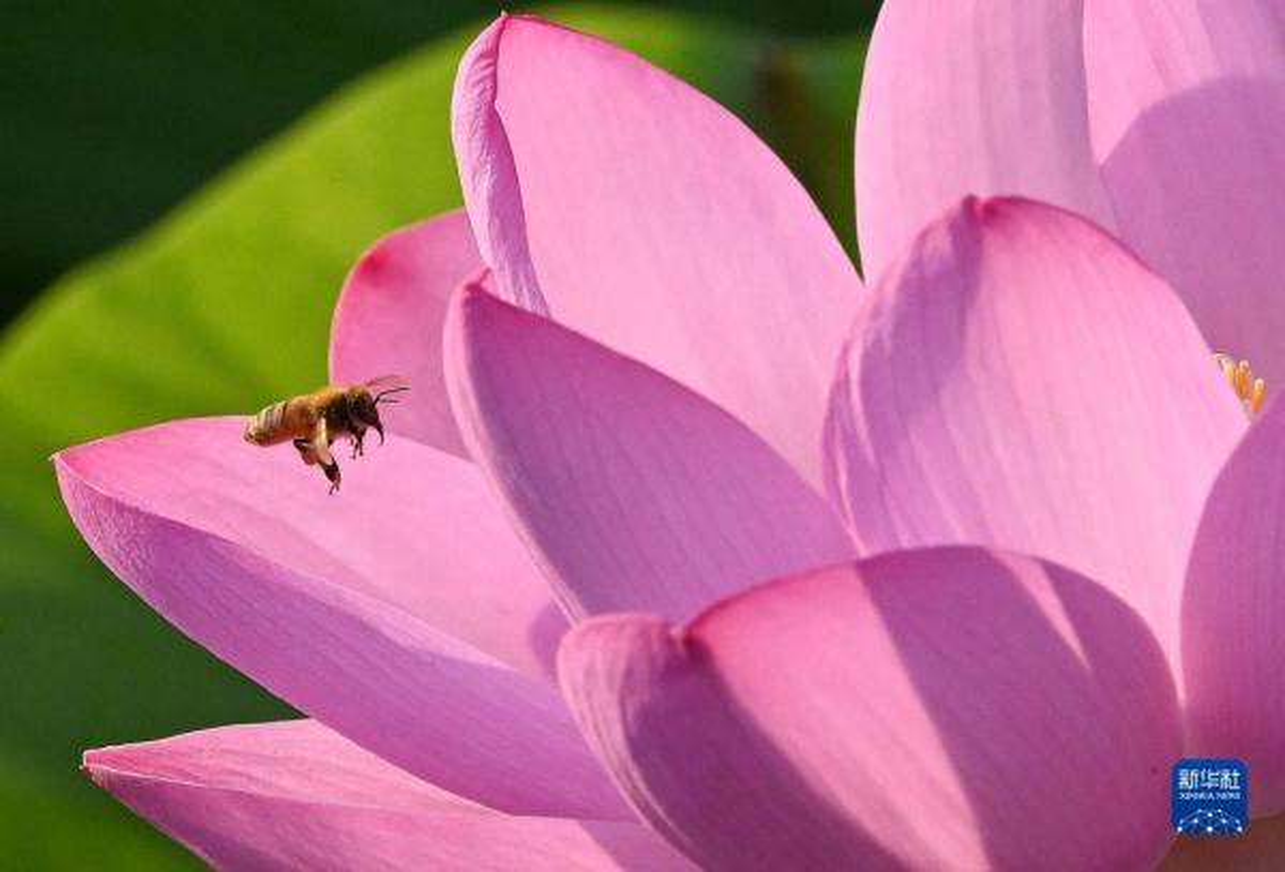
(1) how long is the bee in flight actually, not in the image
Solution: about 1.5 cm
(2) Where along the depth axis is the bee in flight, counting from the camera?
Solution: about 28.8 cm
